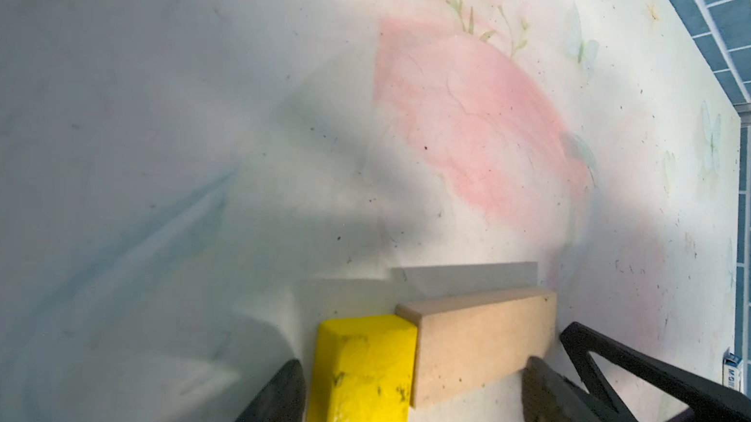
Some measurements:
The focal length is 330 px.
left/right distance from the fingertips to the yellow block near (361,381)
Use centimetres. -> left 1.5cm
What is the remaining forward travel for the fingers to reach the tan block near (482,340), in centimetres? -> approx. 2.6cm
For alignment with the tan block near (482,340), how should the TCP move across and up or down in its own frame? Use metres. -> right 0.028m / down 0.024m
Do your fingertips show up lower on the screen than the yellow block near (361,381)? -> no
